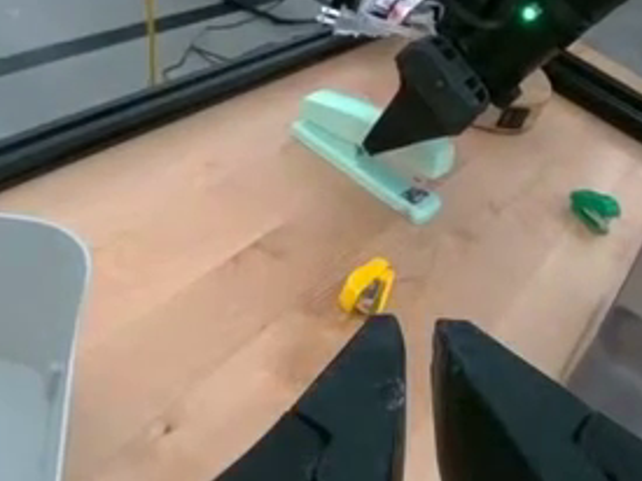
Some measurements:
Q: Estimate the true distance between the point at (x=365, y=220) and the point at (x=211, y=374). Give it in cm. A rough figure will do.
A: ~17 cm
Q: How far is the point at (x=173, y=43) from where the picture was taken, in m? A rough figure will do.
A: ~2.37 m
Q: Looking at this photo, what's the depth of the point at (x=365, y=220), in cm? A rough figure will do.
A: ~51 cm
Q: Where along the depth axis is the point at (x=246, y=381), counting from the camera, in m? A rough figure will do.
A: ~0.38 m
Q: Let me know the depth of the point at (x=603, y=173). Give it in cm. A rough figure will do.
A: ~67 cm
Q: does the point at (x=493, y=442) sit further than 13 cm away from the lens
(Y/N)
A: N
